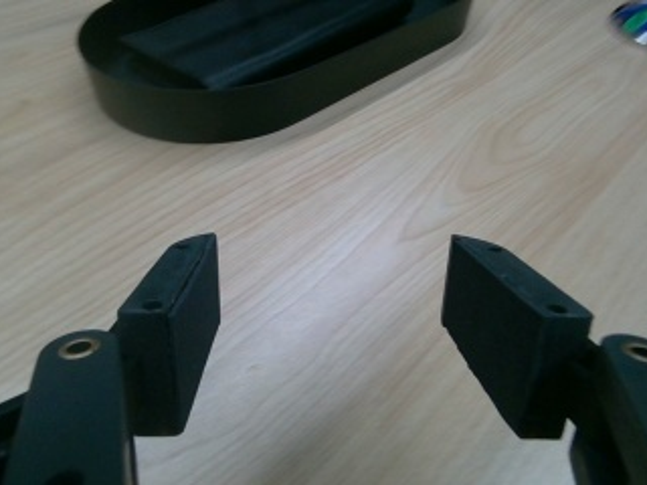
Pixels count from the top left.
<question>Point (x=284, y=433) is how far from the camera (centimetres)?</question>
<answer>That's 13.4 centimetres.</answer>
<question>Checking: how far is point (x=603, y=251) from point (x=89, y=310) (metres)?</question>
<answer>Just about 0.209 metres.</answer>
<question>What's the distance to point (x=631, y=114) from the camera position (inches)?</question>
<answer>Somewhere near 10.4 inches.</answer>
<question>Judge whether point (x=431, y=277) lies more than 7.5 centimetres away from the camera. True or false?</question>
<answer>True.</answer>
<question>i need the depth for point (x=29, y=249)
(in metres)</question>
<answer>Maybe 0.174 metres.</answer>
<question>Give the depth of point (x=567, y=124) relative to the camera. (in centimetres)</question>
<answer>I'd say 25.5 centimetres.</answer>
